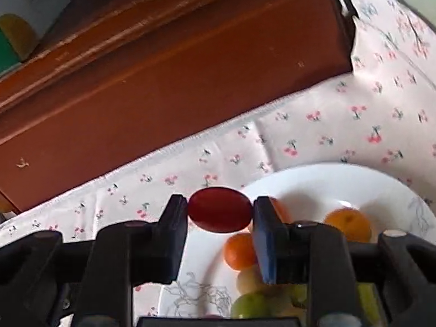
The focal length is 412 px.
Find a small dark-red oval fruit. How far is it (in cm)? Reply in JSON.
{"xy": [217, 209], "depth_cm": 13.7}
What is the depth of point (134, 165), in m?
0.434
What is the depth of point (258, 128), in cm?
40.2
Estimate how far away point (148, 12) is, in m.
0.333
